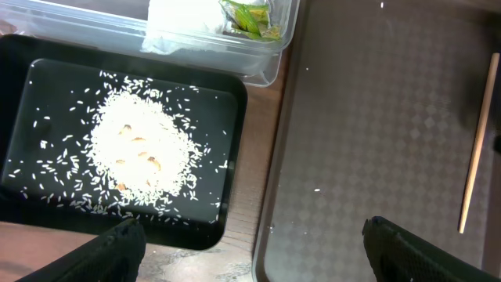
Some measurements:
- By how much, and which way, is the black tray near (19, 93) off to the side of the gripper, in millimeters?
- Left by 271 millimeters.
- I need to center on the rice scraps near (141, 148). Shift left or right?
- Left.
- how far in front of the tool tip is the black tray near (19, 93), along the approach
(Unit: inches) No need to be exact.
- Approximately 9 inches.
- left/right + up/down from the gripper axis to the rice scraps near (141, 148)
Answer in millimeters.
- Left by 131 millimeters, then down by 67 millimeters.
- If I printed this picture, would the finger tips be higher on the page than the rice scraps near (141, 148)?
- No.
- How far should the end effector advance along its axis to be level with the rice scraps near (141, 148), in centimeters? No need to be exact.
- Approximately 19 centimeters.
